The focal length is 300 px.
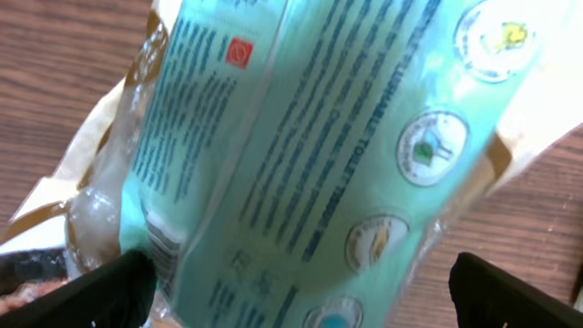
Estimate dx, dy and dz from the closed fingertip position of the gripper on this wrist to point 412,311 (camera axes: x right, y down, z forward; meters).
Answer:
(0.053, 0.030, 0.032)

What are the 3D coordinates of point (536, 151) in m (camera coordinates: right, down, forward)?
(0.082, -0.004, 0.098)

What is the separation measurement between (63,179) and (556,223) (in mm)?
192

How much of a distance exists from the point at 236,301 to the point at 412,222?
0.136 feet

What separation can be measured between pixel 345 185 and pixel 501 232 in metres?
0.102

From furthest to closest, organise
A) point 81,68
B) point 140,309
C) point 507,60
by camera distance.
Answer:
point 81,68 > point 140,309 > point 507,60

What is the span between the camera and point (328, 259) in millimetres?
61

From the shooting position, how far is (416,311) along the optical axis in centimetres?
12.7

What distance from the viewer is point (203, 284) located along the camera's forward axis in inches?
2.63

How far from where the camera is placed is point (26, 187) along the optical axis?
0.386ft

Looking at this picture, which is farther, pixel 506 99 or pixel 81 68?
pixel 81 68

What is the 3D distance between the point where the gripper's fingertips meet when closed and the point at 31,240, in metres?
0.089

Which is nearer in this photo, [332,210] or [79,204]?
[332,210]

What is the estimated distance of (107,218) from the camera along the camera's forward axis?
0.091 metres

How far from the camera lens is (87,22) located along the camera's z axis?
10.8cm

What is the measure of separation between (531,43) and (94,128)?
0.401 ft

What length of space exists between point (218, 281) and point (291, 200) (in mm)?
26

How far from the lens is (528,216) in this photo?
0.121 metres

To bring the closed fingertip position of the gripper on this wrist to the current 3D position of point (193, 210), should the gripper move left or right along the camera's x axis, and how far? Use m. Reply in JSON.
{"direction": "left", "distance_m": 0.021}

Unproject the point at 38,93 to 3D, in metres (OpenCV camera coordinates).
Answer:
(-0.097, -0.027, 0.112)

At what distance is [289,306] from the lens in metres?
0.063

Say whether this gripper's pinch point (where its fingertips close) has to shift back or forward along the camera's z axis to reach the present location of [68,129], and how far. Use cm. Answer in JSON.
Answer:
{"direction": "forward", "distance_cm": 1.9}

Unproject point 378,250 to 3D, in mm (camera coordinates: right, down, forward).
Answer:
(18, 18, 61)

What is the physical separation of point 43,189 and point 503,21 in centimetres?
14.1

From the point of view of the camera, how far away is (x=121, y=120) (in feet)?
0.290

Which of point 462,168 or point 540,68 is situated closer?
point 462,168

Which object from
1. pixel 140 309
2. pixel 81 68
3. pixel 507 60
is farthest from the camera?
pixel 81 68
